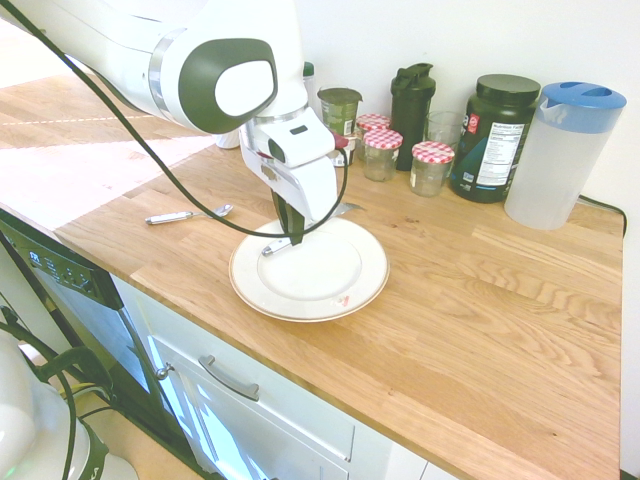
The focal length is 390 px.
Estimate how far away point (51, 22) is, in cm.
32.5
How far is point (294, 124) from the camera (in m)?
0.45
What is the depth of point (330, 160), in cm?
46.0
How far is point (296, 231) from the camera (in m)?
0.59
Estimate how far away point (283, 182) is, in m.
0.51
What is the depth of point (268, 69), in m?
0.38
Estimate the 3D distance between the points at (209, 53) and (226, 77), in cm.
2.3
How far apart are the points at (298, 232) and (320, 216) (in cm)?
11.9
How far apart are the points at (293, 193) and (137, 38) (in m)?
0.23
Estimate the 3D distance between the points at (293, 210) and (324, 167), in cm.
11.3
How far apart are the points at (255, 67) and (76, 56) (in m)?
0.16
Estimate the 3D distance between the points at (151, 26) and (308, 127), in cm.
18.4
